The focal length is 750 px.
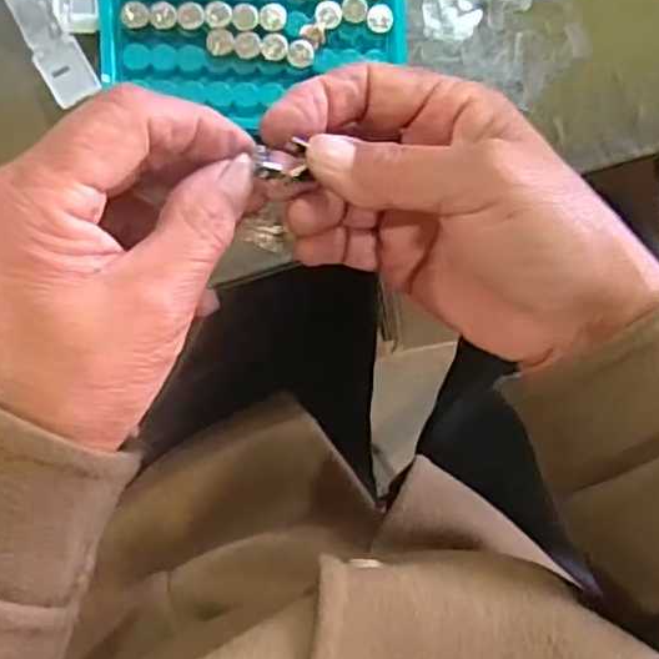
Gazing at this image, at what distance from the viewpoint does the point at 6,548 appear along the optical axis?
0.694 ft

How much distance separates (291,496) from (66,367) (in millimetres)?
213

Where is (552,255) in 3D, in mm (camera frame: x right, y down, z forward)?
(70, -23, 236)

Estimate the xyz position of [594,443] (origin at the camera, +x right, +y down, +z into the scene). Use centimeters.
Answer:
(9.4, 4.0, 26.0)

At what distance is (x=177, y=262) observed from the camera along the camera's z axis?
226mm

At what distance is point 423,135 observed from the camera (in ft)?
0.86

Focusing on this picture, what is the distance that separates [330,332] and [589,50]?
244mm

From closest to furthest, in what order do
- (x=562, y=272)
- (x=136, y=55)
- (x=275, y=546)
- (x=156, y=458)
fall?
1. (x=562, y=272)
2. (x=136, y=55)
3. (x=275, y=546)
4. (x=156, y=458)

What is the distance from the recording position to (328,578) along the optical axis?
9.08 inches

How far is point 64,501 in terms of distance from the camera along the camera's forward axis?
0.22 meters

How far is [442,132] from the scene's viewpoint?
0.26 meters

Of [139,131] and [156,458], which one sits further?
[156,458]

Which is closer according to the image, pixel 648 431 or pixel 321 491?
pixel 648 431

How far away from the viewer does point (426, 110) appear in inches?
10.23

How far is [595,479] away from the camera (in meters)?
0.26

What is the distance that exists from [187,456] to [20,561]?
22.9 centimetres

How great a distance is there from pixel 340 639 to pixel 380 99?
17.5 cm

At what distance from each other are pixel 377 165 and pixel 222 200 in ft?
0.16

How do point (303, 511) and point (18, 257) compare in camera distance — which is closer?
point (18, 257)

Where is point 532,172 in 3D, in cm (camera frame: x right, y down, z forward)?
(6.2, -4.8, 23.5)

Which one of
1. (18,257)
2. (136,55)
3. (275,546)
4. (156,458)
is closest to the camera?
(18,257)

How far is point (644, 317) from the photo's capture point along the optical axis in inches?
9.48

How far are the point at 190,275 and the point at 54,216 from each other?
41mm
